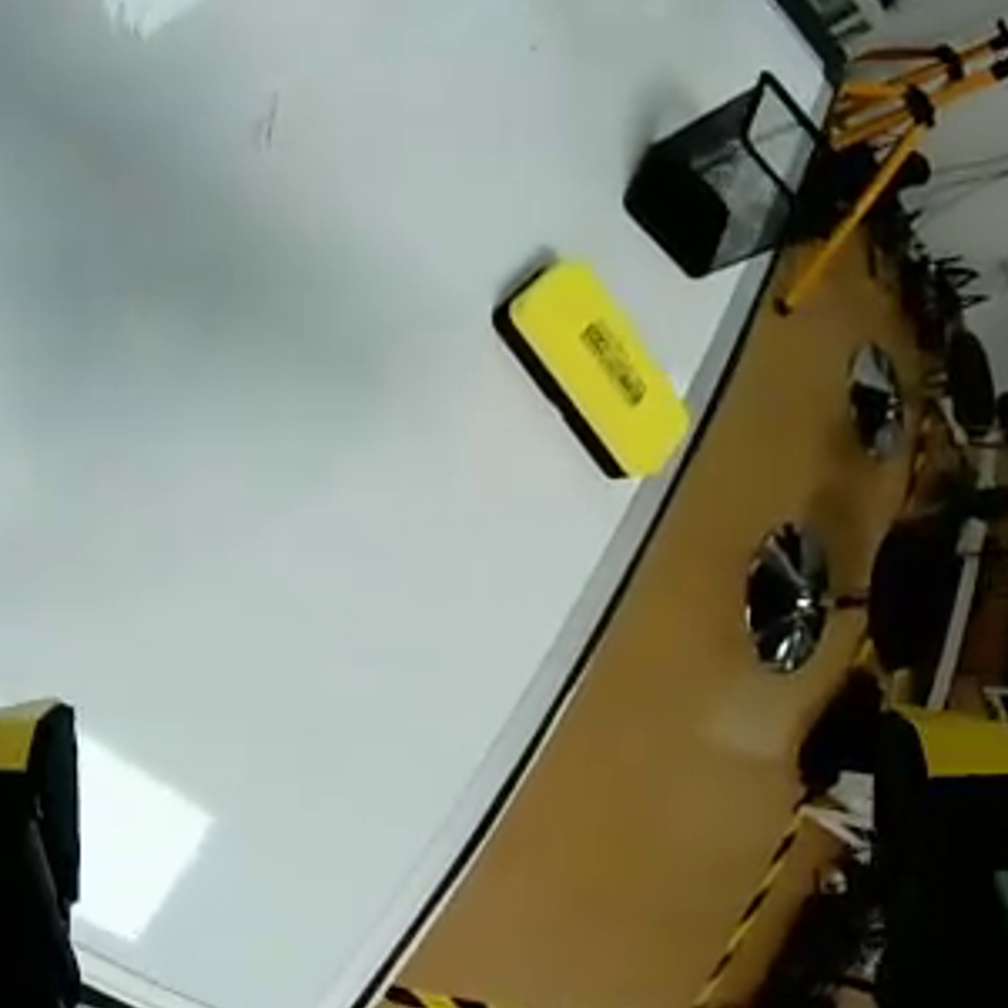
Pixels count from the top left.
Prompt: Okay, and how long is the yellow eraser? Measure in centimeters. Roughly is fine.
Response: 11 cm

